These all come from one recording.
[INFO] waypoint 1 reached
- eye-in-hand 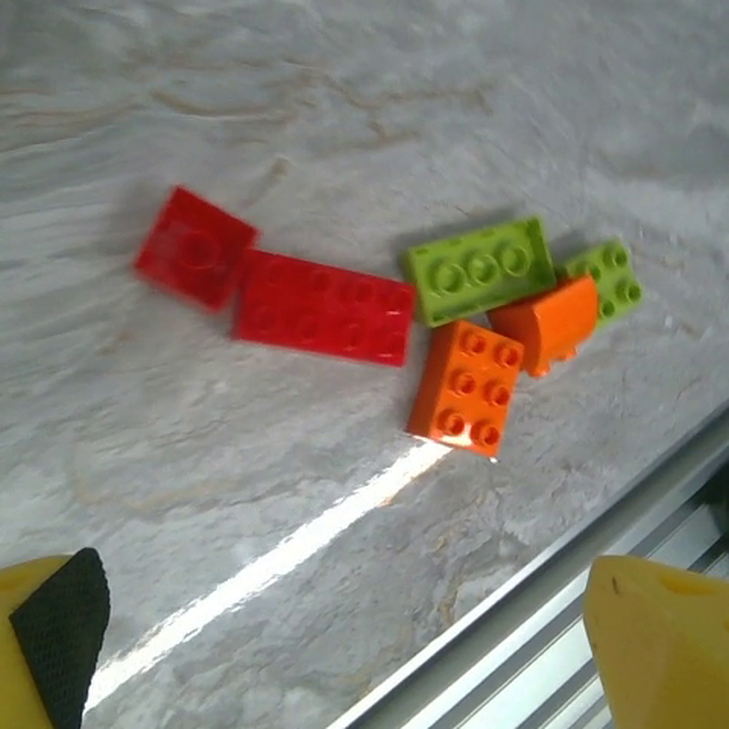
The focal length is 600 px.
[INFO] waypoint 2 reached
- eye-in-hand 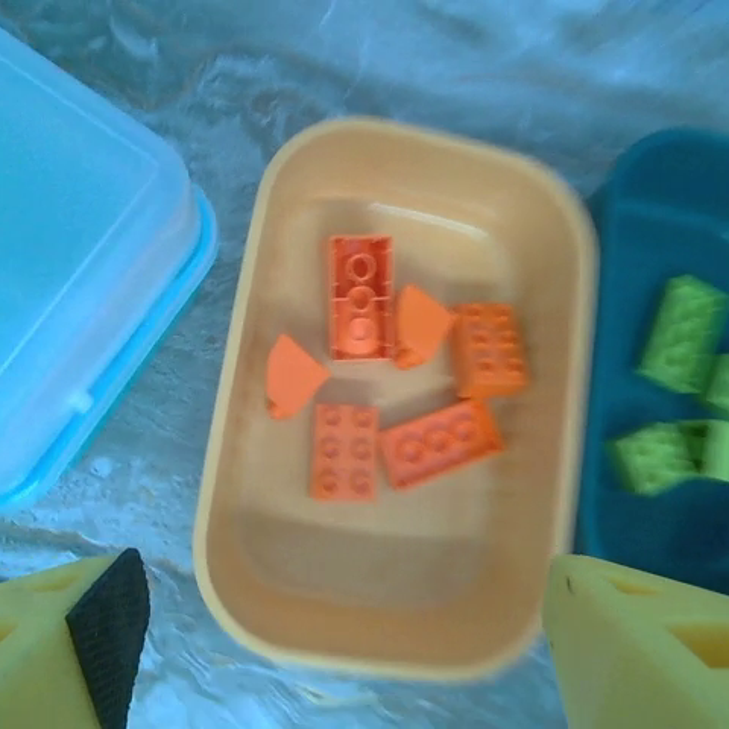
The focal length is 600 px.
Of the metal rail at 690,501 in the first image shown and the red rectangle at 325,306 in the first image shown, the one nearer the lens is the red rectangle.
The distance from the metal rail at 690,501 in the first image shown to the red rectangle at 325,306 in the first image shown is 21.9cm.
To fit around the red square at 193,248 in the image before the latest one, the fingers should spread 3.0cm.
